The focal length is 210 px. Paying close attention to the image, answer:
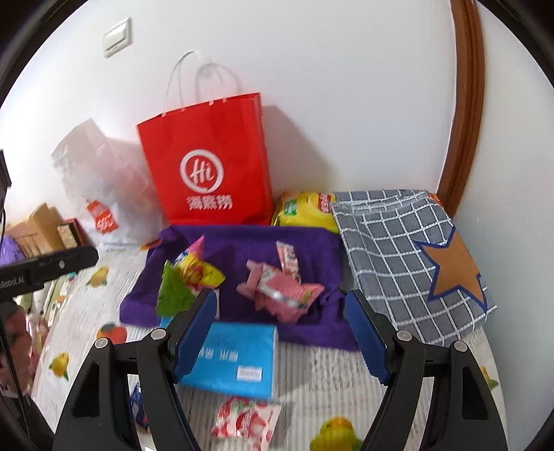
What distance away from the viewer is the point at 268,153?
0.434 metres

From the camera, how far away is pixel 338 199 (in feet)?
1.404

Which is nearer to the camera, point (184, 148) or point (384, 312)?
point (384, 312)

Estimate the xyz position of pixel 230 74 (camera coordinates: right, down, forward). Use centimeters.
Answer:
(-9.8, -31.2, 31.8)

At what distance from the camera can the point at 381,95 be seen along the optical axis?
1.096 ft

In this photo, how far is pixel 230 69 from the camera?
1.019 feet

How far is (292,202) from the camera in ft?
1.439

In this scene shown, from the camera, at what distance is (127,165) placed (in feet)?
1.168

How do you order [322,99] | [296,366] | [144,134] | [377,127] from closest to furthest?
[296,366] → [144,134] → [322,99] → [377,127]

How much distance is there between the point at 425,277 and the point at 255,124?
14.53 inches

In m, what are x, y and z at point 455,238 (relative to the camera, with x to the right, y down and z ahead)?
(0.348, 0.005, 0.320)

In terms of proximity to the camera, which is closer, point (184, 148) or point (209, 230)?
point (184, 148)

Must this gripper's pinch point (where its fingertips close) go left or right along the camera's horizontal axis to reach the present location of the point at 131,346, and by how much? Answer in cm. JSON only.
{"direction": "left", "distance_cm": 6.3}

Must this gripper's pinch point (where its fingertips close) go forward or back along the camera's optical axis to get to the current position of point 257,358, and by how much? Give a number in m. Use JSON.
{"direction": "forward", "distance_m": 0.068}

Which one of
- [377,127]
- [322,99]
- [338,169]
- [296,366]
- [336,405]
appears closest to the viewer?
[336,405]

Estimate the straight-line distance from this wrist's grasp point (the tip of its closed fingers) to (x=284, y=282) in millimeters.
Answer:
147

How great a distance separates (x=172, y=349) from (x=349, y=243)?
11.90 inches

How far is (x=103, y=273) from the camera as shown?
0.364 meters

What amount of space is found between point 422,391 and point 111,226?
0.641m

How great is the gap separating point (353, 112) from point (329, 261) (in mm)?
303

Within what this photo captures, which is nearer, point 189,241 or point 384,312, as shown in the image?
point 384,312

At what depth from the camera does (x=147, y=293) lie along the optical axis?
30.5 cm

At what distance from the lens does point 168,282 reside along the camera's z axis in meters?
0.263

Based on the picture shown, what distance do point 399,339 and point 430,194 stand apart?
1.645ft

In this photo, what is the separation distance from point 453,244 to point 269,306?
1.186ft

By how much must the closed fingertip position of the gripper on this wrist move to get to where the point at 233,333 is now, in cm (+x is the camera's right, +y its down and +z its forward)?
(-5.5, 7.3, 9.1)

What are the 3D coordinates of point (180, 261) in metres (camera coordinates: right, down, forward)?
(-0.158, 0.040, 0.308)
